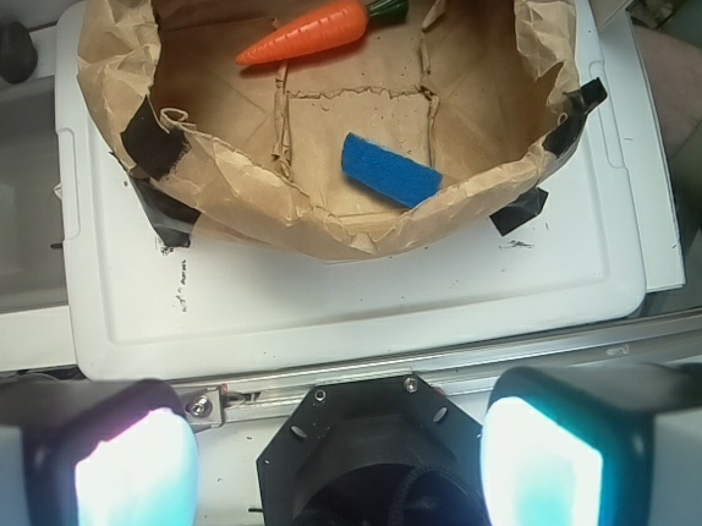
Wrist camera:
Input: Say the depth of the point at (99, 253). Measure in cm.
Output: 27.8
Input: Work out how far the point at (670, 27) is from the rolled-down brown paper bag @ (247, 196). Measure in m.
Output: 0.593
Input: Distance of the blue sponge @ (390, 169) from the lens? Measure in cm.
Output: 27.1
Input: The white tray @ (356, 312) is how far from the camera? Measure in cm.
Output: 28.3
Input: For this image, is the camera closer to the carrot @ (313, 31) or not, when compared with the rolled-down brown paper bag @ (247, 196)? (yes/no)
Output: no
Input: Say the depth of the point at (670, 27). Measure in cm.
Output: 46.4
